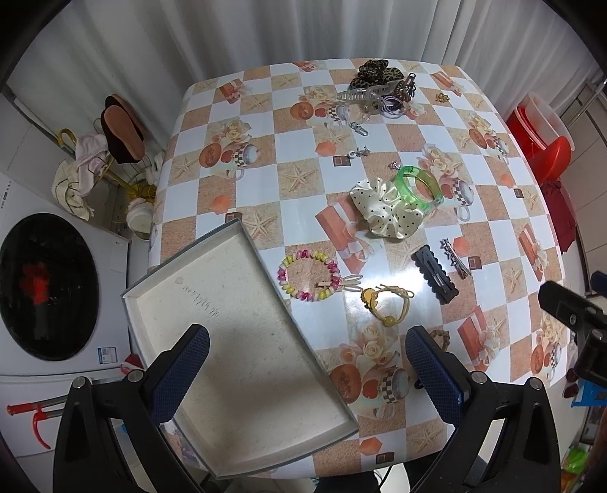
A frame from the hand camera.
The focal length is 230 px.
The extra depth of the spot at pixel (109, 321) over the spot at pixel (256, 346) is 49.6 cm.
In camera coordinates, the spot at pixel (319, 298) has a depth of 24.5 cm.
From where the picture was taken, the spot at pixel (156, 165) is about 71.4 cm away.
In this image, the depth of the spot at pixel (400, 173) is roughly 27.5 cm.
The camera is separated from the spot at pixel (110, 278) by 78.9 cm.
The spot at pixel (349, 355) appears at a camera distance of 22.9 cm.
